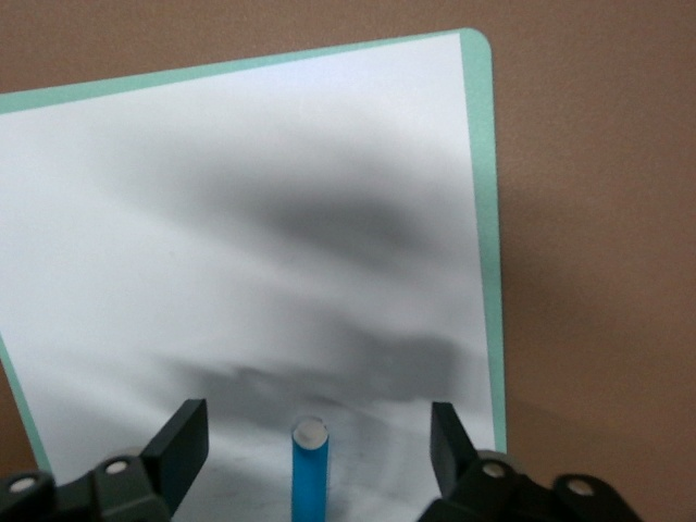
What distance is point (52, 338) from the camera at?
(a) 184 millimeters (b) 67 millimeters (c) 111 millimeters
a

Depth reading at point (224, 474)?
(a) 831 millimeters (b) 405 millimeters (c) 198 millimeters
c

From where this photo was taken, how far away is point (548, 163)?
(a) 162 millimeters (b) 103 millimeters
a

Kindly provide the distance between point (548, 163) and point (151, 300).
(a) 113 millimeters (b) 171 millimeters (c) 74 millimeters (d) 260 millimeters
b

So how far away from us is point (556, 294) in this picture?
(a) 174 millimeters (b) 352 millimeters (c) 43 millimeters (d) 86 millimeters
a

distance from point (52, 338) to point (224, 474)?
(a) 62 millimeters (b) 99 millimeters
b

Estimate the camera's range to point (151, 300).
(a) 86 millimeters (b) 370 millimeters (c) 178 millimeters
c

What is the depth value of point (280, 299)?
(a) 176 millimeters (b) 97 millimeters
a

